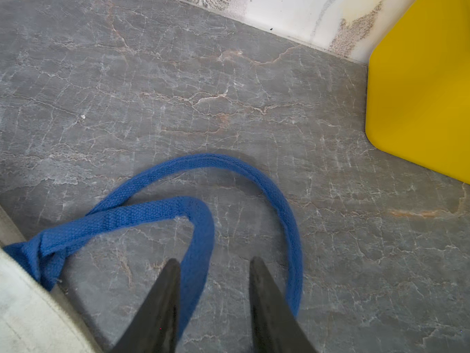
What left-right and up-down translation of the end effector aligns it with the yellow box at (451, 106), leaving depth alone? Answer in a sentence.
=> You point straight at the yellow box after moving 7.4 inches to the right and 1.2 inches up.
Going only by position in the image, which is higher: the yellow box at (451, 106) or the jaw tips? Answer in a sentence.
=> The yellow box at (451, 106) is higher in the image.
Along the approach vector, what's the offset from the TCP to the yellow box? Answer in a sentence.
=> Along the tool axis, the yellow box sits beyond the tool tip by 4.5 inches.
